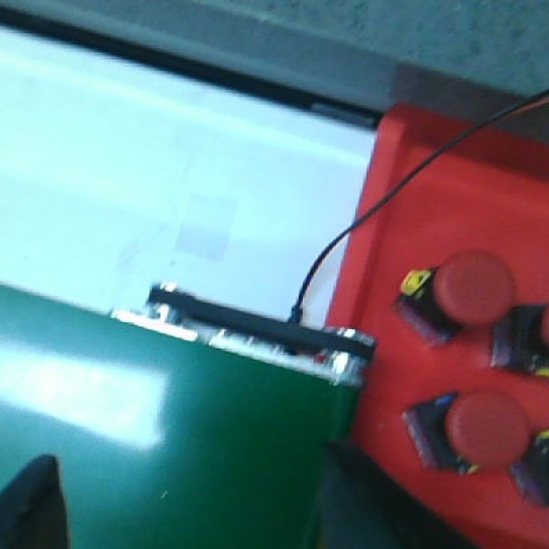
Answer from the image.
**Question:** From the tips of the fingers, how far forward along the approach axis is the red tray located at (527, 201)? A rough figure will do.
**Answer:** Roughly 12 inches.

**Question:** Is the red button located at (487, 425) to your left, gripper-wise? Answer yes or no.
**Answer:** No.

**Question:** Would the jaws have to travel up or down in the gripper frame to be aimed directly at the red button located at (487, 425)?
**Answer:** Down.

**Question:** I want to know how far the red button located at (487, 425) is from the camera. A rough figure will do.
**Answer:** Roughly 12 inches.

